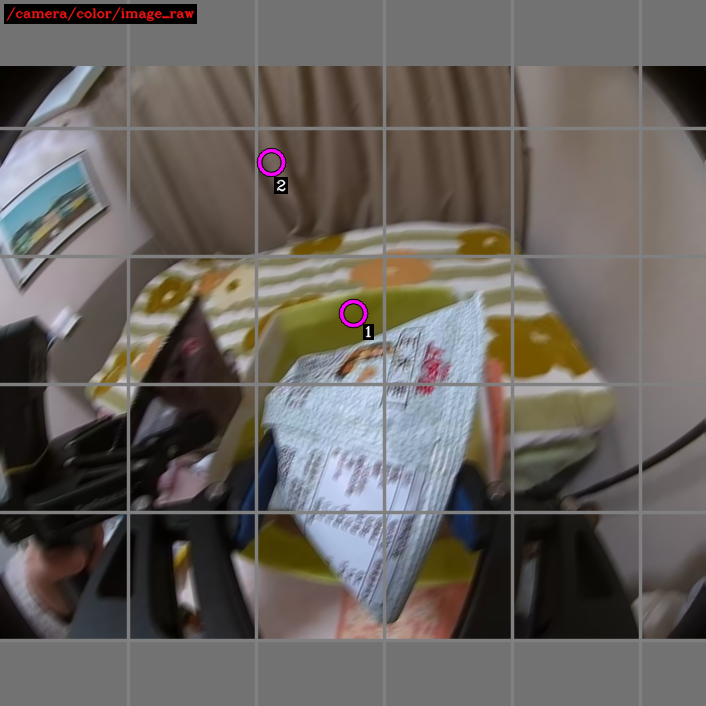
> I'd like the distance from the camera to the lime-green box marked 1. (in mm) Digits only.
354
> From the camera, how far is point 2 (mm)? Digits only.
925
